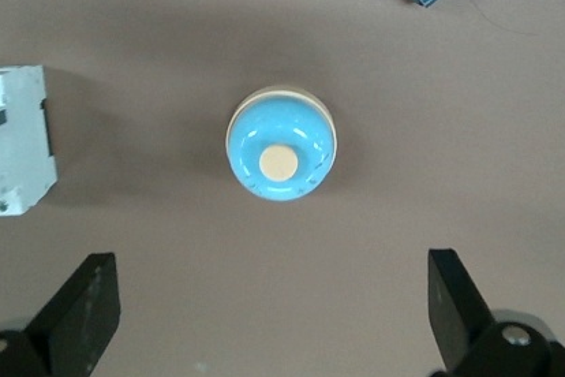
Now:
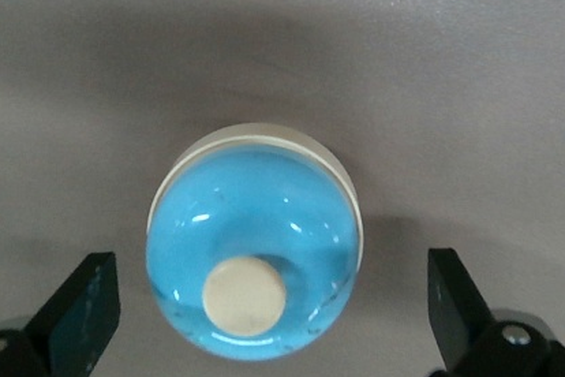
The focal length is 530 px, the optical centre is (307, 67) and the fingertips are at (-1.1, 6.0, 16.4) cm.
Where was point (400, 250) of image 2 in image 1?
[358, 149]
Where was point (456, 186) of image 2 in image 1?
[387, 113]
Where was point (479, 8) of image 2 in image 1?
[389, 17]
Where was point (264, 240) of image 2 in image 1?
[286, 138]
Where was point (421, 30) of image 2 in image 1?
[360, 29]
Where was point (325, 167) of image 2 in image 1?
[314, 104]
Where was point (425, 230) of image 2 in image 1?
[372, 137]
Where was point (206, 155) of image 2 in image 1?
[255, 102]
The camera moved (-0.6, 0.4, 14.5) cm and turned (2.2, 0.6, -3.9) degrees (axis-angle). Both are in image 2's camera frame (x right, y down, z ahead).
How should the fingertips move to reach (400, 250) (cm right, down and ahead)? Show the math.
Match in image 1: (358, 149)
Lens distortion: small
Corrected for the turn = (358, 149) rotated by (-2.2, -0.6, 3.9) degrees = (346, 173)
Disparity in y = 173 - 250 = -77 px
Pixels from centre = 173 - 67 = 106 px
Depth = (focal length * move down - pixels from centre * move ahead) / disparity = (530 * 0.4 - 106 * 14.5) / (-77) = (212 - 1537) / (-77) = -1325 / (-77) = 17.2 cm
Right of the camera = (x - centre x) * depth / focal length = (400 - 307) * 17.2 / 530 = 3.0 cm
Down from the camera = (y - centre y) * depth / focal length = (250 - 67) * 17.2 / 530 = 5.9 cm
Offset = (right, down, depth) - fingertips = (3.0, 5.9, 17.2) - (-1.1, 6.0, 16.4) = (4.1, -0.1, 0.8) cm
Between the fingers? maybe
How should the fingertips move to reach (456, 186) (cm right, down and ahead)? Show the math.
Match in image 1: (387, 113)
Lens distortion: small
Corrected for the turn = (387, 113) rotated by (-2.2, -0.6, 3.9) degrees = (378, 139)
Disparity in x = 378 - 456 = -78 px
Pixels from centre = 378 - 307 = 71 px
Depth = (focal length * move right - pixels from centre * move ahead) / disparity = (530 * (-0.6) - 71 * 14.5) / (-78) = (-318 - 1029.5) / (-78) = -1347.5 / (-78) = 17.3 cm
Right of the camera = (x - centre x) * depth / focal length = (456 - 307) * 17.3 / 530 = 4.9 cm
Down from the camera = (y - centre y) * depth / focal length = (186 - 67) * 17.3 / 530 = 3.9 cm
Offset = (right, down, depth) - fingertips = (4.9, 3.9, 17.3) - (-1.1, 6.0, 16.4) = (6.0, -2.1, 0.9) cm
Between the fingers? no
